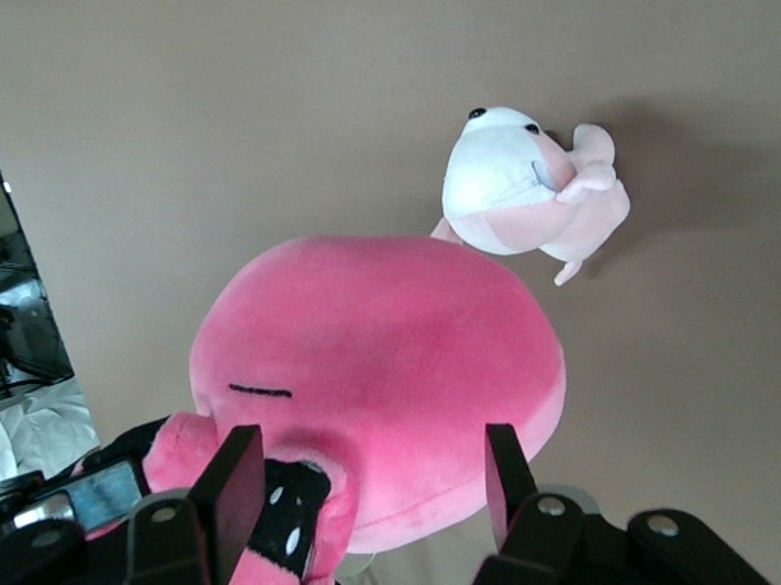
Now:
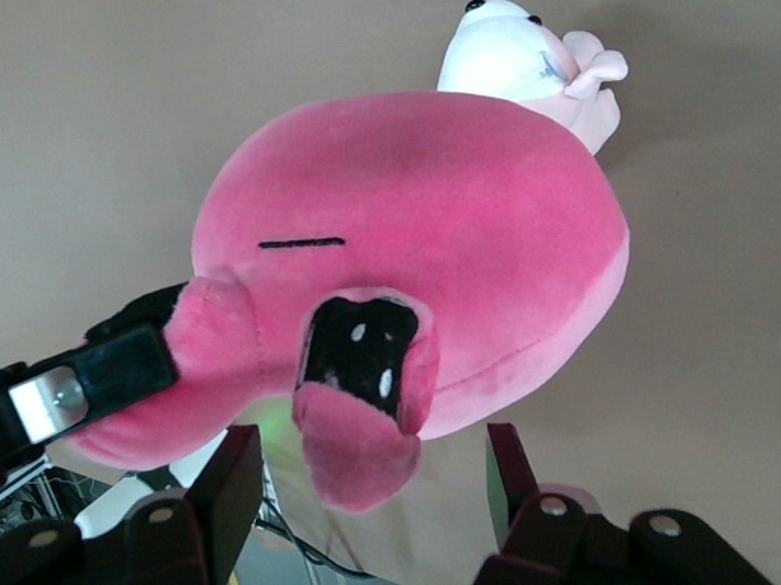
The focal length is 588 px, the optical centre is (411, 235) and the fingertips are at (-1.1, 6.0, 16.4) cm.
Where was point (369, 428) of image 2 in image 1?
[270, 584]
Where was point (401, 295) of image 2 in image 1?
[320, 459]
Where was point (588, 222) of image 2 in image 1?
[512, 379]
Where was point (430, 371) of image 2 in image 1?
[345, 520]
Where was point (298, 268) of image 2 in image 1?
[255, 413]
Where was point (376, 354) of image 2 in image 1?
[286, 516]
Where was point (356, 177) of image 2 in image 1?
[307, 337]
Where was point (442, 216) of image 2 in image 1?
[372, 379]
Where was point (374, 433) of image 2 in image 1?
out of view
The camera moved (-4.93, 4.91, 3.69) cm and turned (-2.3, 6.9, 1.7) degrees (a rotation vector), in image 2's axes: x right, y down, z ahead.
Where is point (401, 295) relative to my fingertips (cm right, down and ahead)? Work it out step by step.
In image 1: (320, 459)
Lens distortion: small
Without the rotation = (320, 459) rotated by (2.3, -6.9, -1.7) degrees = (254, 441)
Shift in x = 254 - 401 = -147 px
Pixels from centre = 254 - 411 = -157 px
Depth = (focal length * move right - pixels from centre * move ahead) / shift = (588 * (-4.93) - (-157) * 3.69) / (-147) = (-2898.84 - (-579.33)) / (-147) = -2319.51 / (-147) = 15.8 cm
Right of the camera = (x - centre x) * depth / focal length = (401 - 411) * 15.8 / 588 = -0.3 cm
Down from the camera = (y - centre y) * depth / focal length = (295 - 235) * 15.8 / 588 = 1.6 cm
Offset = (right, down, depth) - fingertips = (-0.3, 1.6, 15.8) - (-1.1, 6.0, 16.4) = (0.8, -4.4, -0.6) cm
Between the fingers? no
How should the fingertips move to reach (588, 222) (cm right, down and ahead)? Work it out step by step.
In image 1: (512, 379)
Lens distortion: small
Without the rotation = (512, 379) rotated by (2.3, -6.9, -1.7) degrees = (443, 350)
Shift in x = 443 - 588 = -145 px
Pixels from centre = 443 - 411 = 32 px
Depth = (focal length * move right - pixels from centre * move ahead) / shift = (588 * (-4.93) - 32 * 3.69) / (-145) = (-2898.84 - 118.08) / (-145) = -3016.92 / (-145) = 20.8 cm
Right of the camera = (x - centre x) * depth / focal length = (588 - 411) * 20.8 / 588 = 6.3 cm
Down from the camera = (y - centre y) * depth / focal length = (222 - 235) * 20.8 / 588 = -0.5 cm
Offset = (right, down, depth) - fingertips = (6.3, -0.5, 20.8) - (-1.1, 6.0, 16.4) = (7.4, -6.5, 4.4) cm
Between the fingers? no
